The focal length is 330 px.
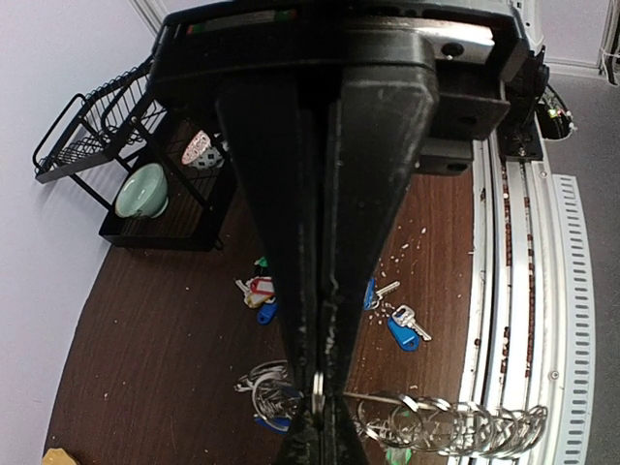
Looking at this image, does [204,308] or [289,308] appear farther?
[204,308]

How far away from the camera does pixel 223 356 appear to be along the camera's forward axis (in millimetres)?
411

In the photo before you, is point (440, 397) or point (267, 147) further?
point (440, 397)

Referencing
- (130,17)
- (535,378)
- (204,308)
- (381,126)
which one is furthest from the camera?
(130,17)

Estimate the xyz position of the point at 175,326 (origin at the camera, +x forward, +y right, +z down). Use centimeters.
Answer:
(46.0, -22.2, 13.1)

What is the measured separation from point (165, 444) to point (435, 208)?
505mm

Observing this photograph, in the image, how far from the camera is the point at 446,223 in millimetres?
406

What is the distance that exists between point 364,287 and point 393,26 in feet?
0.196

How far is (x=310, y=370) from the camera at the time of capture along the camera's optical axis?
79 millimetres

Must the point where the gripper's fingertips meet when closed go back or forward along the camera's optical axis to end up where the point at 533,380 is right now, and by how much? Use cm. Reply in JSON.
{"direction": "forward", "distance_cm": 18.5}

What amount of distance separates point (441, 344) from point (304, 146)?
1.085ft

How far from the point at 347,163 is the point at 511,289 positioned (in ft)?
1.178

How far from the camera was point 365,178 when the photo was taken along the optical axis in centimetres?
6.3

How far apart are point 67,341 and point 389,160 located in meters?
0.737

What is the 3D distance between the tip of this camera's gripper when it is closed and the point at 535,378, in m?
0.311

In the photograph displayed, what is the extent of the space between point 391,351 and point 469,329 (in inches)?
3.62

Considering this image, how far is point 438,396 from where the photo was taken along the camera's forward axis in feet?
1.011

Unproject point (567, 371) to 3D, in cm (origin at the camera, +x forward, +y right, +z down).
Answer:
(26.6, 27.0, 14.1)

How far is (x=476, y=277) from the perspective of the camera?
35.9 cm

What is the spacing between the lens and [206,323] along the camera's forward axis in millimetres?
445

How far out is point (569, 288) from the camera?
30.7cm

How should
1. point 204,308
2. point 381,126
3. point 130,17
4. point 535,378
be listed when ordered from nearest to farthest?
point 381,126 → point 535,378 → point 204,308 → point 130,17

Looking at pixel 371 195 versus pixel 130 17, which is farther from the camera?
pixel 130 17

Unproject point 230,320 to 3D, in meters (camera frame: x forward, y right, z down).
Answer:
(0.436, -0.125, 0.109)

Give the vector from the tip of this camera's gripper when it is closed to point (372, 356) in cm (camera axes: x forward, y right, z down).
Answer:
(26.0, 6.0, 7.8)

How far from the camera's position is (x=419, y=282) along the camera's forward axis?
37.9cm

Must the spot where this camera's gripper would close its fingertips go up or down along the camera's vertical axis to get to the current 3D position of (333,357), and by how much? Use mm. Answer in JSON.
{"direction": "up", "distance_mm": 24}
